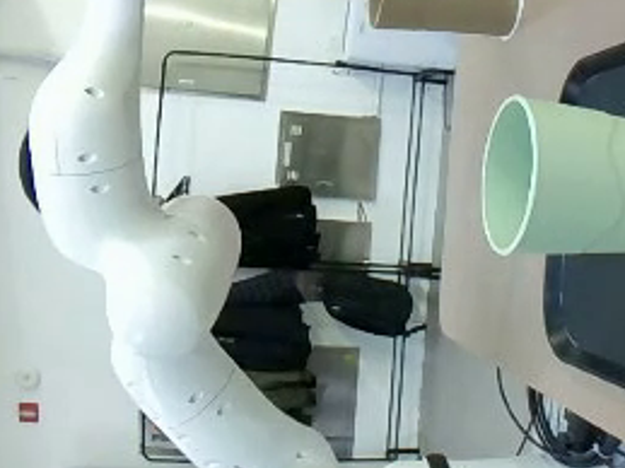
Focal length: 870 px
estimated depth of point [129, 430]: 14 feet
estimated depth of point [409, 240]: 14 feet
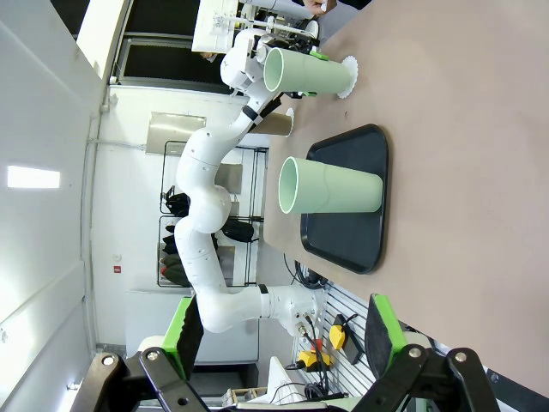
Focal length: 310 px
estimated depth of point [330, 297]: 3 feet
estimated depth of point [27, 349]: 6 feet
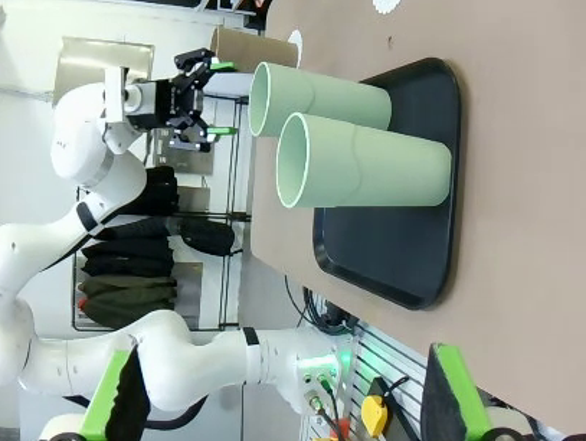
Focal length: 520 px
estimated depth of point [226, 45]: 3 feet
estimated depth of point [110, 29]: 13 feet
